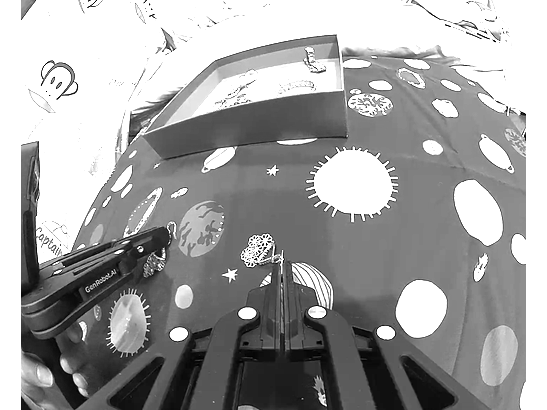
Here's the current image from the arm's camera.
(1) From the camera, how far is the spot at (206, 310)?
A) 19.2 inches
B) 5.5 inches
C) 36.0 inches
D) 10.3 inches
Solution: B) 5.5 inches
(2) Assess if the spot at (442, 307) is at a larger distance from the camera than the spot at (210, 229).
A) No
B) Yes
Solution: A) No
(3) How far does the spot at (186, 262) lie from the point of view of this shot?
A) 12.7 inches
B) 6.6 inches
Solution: B) 6.6 inches
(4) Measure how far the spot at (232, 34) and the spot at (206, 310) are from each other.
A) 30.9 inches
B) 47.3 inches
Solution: A) 30.9 inches
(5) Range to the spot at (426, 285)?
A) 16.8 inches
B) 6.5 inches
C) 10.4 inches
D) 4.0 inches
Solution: D) 4.0 inches
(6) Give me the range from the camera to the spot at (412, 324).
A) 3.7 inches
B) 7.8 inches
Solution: A) 3.7 inches
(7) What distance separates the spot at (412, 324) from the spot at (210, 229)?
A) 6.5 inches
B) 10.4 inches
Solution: A) 6.5 inches
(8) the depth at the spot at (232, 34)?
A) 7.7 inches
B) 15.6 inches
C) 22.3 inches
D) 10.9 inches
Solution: C) 22.3 inches
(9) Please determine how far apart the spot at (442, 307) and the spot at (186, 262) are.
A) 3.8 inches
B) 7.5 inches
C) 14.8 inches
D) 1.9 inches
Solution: B) 7.5 inches
